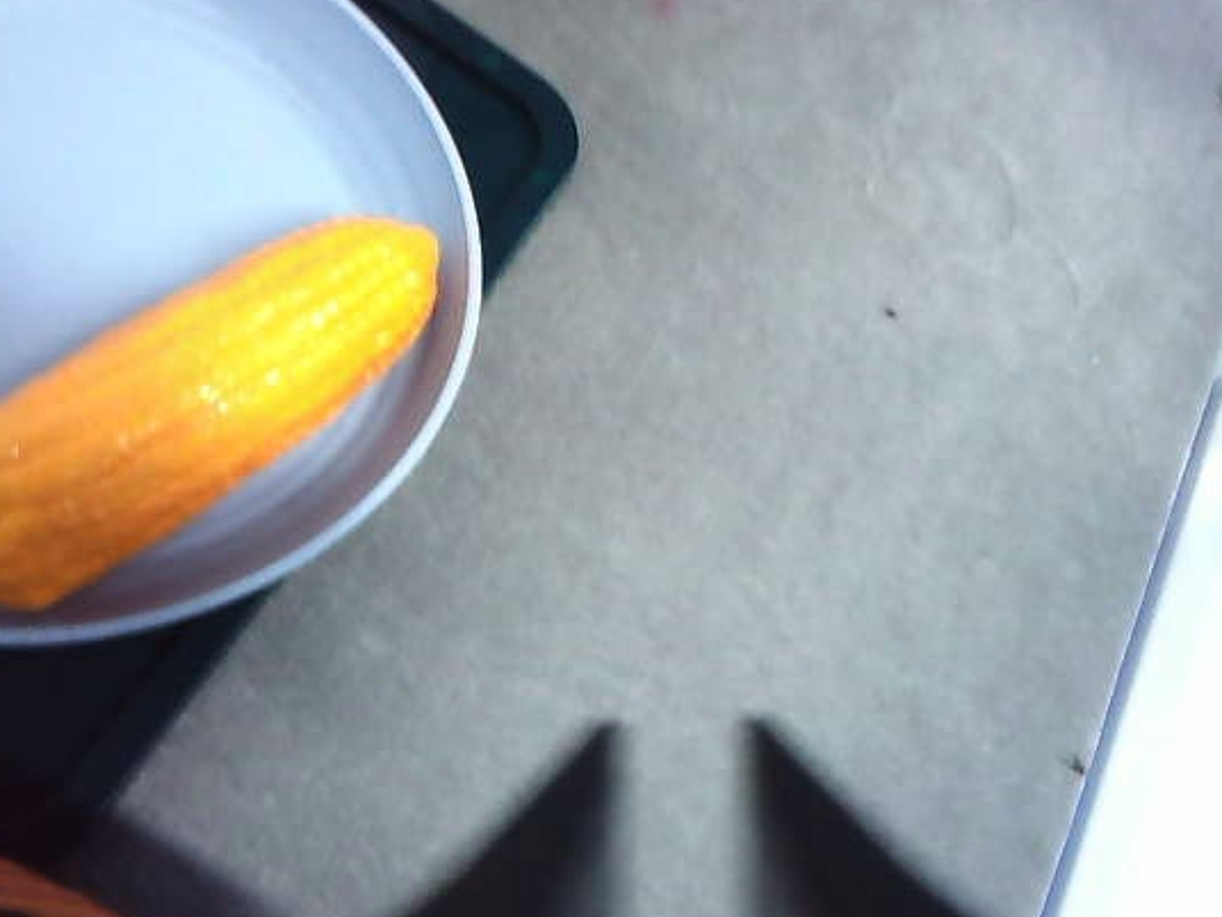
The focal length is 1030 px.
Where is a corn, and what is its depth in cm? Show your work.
Position in the image: (126, 439)
Edges: (132, 320), (234, 485)
Apparent span = sqrt((234 - 132)**2 + (485 - 320)**2) = 194 px
Actual span ~ 4.3 cm
Distance from the camera = focal length * actual span / apparent span = 1030 * 4.3 / 194 = 22.8 cm
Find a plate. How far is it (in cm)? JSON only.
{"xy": [156, 108], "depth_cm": 28.9}
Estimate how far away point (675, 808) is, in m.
0.295
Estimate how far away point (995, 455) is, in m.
0.363
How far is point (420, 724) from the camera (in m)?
0.279
